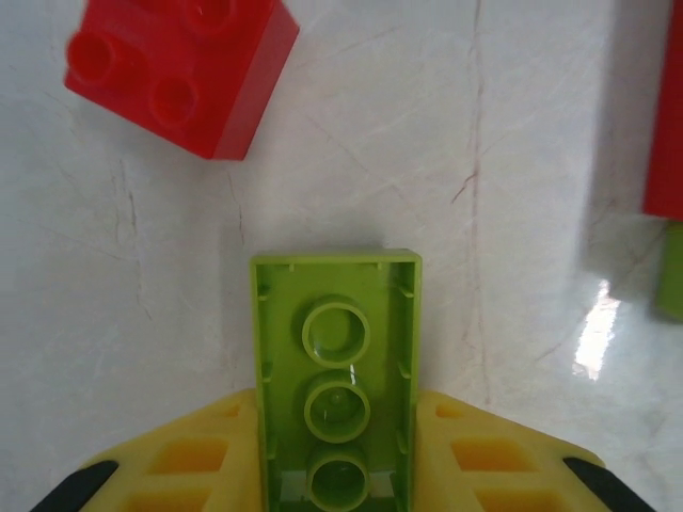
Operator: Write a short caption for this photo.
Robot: Toy bricks on a pale, scuffed surface
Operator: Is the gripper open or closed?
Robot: The gripper is partly open, with its two fingers on either side of a green brick.
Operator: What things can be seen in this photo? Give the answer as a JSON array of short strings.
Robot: ["lime green toy brick seen from its hollow side", "red toy brick with studs", "red object at the right edge", "green object at the right edge", "two yellow gripper fingers", "pale scuffed surface"]
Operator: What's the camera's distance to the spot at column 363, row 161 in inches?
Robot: 3.6
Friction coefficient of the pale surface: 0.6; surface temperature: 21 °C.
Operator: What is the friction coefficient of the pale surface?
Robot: The friction coefficient of the pale surface is 0.6.
